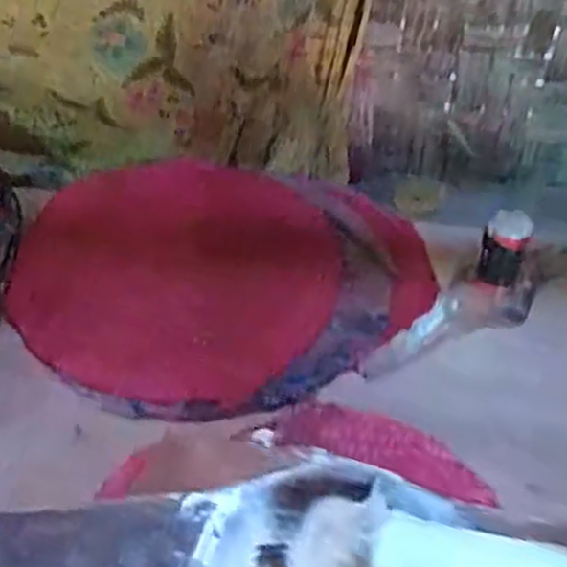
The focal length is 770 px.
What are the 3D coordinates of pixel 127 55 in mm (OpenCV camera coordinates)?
(-177, -260, 845)

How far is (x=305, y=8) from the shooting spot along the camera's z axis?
2.822ft

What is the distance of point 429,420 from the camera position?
27.52 inches

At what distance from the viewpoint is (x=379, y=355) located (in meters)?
0.735

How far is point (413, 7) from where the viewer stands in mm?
922

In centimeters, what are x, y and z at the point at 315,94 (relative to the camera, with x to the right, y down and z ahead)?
(3.6, -23.3, 95.3)

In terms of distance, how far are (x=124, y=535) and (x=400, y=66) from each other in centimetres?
82.8

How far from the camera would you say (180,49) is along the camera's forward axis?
2.747 ft

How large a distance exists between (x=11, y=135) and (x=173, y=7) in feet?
0.946

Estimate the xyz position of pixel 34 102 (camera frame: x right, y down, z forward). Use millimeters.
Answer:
(-306, -222, 901)

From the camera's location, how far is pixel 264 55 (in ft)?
2.782

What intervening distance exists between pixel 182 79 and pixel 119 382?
0.369 m

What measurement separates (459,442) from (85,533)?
1.641 feet

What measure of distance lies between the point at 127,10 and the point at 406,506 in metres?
0.647

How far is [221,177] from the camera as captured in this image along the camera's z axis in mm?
935

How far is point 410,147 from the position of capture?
1.047m

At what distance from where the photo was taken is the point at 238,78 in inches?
34.18

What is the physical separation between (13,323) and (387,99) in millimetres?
550
